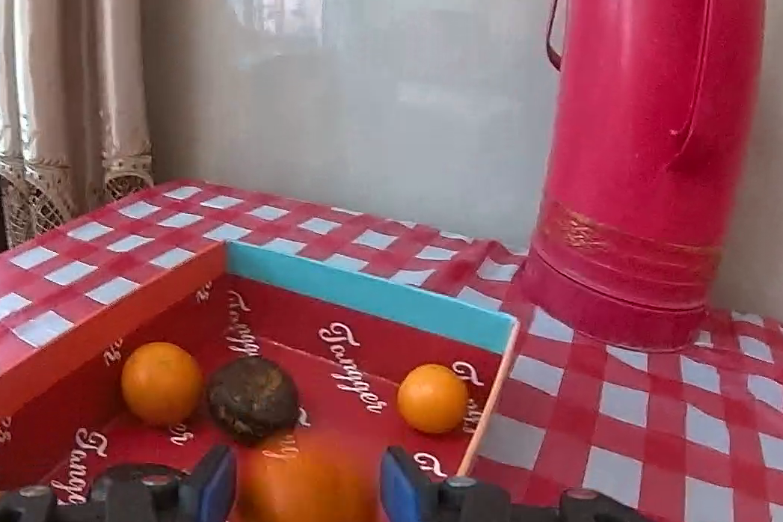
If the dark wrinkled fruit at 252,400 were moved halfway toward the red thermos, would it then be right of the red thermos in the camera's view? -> no
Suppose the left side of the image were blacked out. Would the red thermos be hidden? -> no
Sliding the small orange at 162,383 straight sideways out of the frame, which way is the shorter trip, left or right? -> left
